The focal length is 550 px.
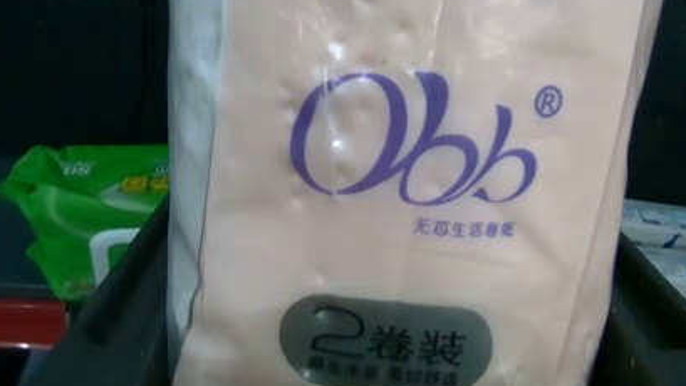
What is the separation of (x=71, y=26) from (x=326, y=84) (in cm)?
59.6

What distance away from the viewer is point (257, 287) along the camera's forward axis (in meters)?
0.075

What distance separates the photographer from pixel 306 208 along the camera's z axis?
0.239ft

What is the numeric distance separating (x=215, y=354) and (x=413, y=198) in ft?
0.118

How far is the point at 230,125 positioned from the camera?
2.79 inches

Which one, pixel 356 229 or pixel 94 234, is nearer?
pixel 356 229

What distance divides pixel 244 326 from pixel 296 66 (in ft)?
0.119

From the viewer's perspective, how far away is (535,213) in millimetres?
75

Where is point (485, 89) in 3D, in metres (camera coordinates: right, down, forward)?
(0.018, -0.013, 0.071)

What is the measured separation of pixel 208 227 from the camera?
7.5 centimetres

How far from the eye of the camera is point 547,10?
70mm

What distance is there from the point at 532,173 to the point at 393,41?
2.6 centimetres

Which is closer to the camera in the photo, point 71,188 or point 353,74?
point 353,74

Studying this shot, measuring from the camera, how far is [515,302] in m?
0.076

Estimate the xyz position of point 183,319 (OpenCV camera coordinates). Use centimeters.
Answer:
(-2.3, 1.9, 7.9)

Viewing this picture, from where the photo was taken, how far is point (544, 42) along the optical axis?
0.071 m

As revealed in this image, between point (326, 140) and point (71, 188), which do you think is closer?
point (326, 140)

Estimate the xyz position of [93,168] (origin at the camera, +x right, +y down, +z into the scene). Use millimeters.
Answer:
(-160, -15, 347)

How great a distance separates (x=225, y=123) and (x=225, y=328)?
0.029 meters

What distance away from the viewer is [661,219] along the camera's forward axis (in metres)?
0.522
